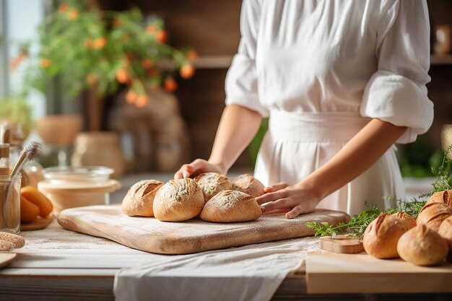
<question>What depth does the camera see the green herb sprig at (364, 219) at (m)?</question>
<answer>1.596</answer>
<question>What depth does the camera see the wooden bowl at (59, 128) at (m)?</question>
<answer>3.206</answer>
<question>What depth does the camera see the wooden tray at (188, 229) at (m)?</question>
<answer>1.561</answer>
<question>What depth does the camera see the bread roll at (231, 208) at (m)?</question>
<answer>1.604</answer>
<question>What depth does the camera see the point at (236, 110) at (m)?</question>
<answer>2.095</answer>
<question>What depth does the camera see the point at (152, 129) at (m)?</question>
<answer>3.696</answer>
